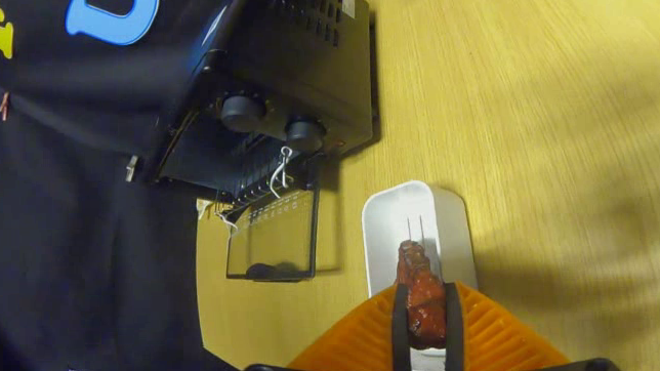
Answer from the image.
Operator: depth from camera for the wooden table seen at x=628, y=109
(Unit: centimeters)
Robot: 15.2
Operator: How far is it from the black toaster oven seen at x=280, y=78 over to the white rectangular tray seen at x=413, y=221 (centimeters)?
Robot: 17.4
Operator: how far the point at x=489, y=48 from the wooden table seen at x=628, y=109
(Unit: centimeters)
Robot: 14.8
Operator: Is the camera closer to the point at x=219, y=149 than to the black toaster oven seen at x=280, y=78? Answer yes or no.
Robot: no
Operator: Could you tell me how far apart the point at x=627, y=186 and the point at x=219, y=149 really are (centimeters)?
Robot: 55.1
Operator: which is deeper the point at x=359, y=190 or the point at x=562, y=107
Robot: point at x=359, y=190
